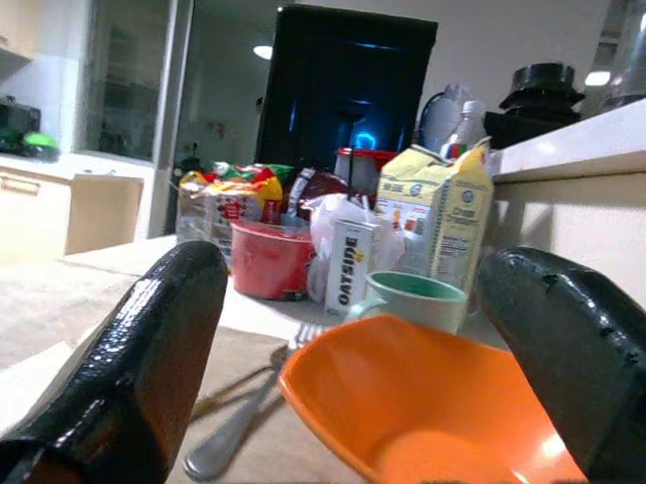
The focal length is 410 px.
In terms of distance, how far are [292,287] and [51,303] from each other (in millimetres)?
248

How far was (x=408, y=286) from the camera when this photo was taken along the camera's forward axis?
0.38 metres

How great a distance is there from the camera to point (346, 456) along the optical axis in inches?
5.69

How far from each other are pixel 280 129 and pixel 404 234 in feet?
1.24

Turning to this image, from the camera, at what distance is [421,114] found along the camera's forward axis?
0.76m

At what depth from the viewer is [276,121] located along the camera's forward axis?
758 millimetres

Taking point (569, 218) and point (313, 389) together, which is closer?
point (313, 389)

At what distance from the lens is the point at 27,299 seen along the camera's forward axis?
365mm

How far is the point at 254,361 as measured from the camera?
1.078ft

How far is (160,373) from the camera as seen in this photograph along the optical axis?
0.205ft

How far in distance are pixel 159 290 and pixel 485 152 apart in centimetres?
51.0

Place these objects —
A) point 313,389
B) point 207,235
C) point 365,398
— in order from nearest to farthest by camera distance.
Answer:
point 313,389
point 365,398
point 207,235

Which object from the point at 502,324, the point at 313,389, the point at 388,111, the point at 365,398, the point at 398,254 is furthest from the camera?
the point at 388,111

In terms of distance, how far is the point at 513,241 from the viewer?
0.54 metres

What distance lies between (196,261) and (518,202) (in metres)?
0.55

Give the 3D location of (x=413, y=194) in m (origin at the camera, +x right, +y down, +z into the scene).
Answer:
(0.112, -0.052, 0.496)

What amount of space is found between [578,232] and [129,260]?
1.770ft

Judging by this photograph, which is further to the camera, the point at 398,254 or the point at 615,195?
the point at 398,254

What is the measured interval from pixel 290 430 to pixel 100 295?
26.9 centimetres

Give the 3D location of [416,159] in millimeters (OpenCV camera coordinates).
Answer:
(133, -109, 570)

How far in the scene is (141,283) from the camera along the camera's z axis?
72 millimetres

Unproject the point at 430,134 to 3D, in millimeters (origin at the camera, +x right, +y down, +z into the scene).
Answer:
(195, -184, 726)

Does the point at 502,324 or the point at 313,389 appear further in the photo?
the point at 313,389
